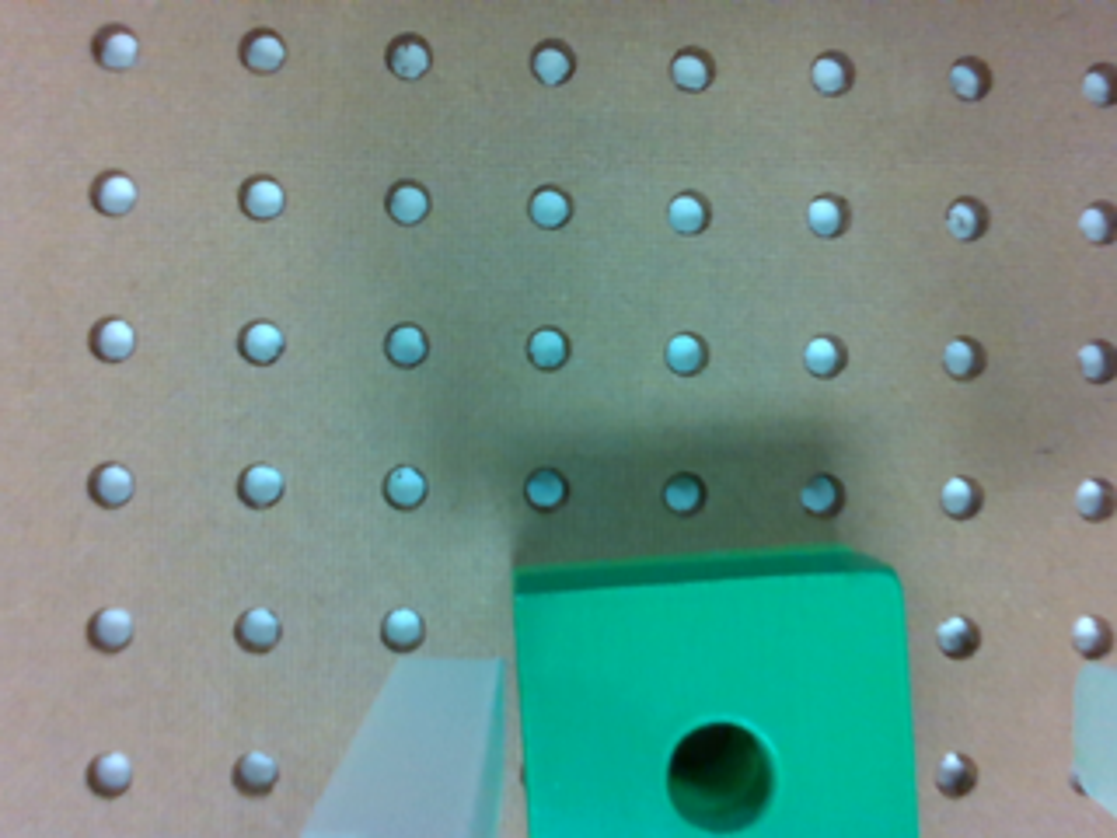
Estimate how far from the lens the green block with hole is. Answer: About 6.4 inches.
